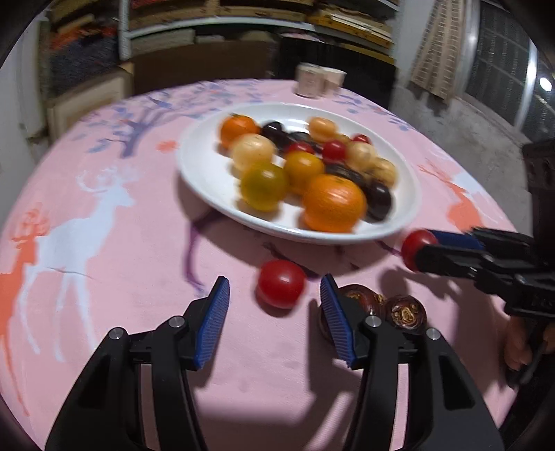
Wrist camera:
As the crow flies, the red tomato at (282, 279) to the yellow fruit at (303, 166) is 3.7 inches.
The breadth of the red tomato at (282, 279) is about 1.0 inches.
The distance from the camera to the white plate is 7.6 inches.
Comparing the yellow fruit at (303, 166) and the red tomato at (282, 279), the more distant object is the yellow fruit.
